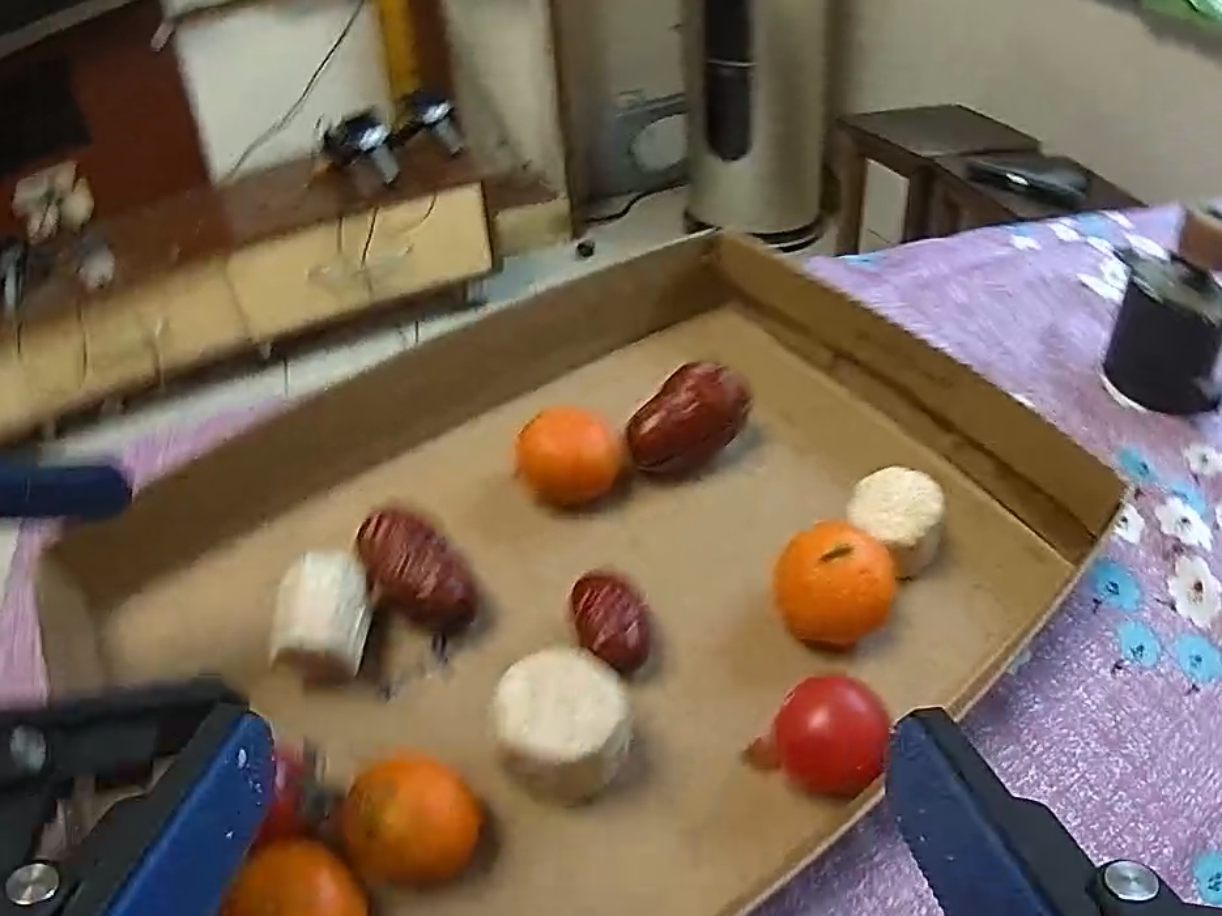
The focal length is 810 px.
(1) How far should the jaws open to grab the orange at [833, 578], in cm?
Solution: Approx. 3.5cm
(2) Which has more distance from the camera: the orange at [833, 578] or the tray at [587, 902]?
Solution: The orange
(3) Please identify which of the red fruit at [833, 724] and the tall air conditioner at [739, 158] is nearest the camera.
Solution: The red fruit
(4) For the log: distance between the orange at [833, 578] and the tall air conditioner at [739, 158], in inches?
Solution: Approx. 73.1in
